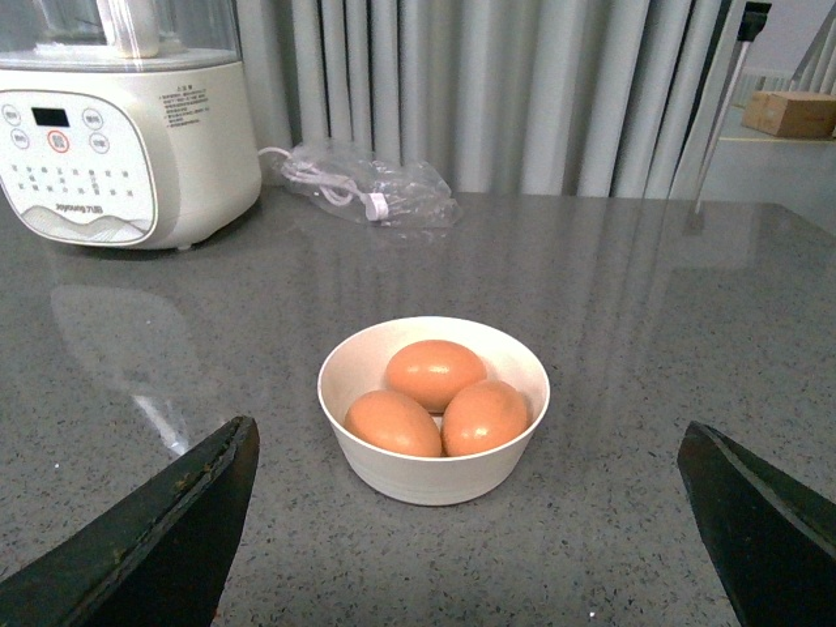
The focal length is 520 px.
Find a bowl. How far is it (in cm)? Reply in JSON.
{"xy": [353, 369], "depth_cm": 29.0}
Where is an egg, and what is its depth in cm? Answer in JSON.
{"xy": [486, 414], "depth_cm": 24.7}
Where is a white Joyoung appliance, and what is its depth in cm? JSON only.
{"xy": [128, 137], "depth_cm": 42.6}
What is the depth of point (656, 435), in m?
0.303
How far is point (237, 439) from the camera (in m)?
0.089
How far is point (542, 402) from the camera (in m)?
0.258
